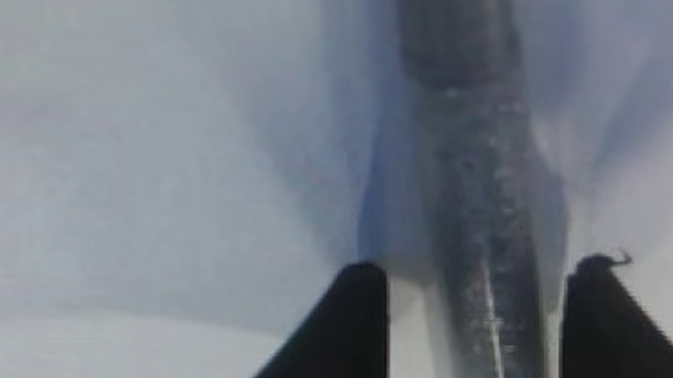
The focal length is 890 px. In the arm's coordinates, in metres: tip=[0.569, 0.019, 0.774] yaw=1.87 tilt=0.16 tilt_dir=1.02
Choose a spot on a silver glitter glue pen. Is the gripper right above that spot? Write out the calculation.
Silver glitter glue pen: at (468, 215)
Spot straight below the gripper: (476, 327)
Offset right in the picture: about -0.001 m
Offset up in the picture: about 0.017 m
Picture right, in the arm's axes = (cos(yaw), sin(yaw)) = (cos(1.87), sin(1.87)) = (-0.295, 0.956)
Picture up, in the arm's axes = (-sin(yaw), cos(yaw)) = (-0.956, -0.295)
Move = offset right * picture right + offset up * picture up = -0.001 * (-0.295, 0.956) + 0.017 * (-0.956, -0.295) = (-0.016, -0.006) m
Goal = tip + move = (0.569, 0.019) + (-0.016, -0.006) = (0.553, 0.013) m
Distance to move = sqrt((-0.016)^2 + (-0.006)^2) = 0.017 m
Lined up (within 0.02 m)? 0.017 < 0.02, so yes
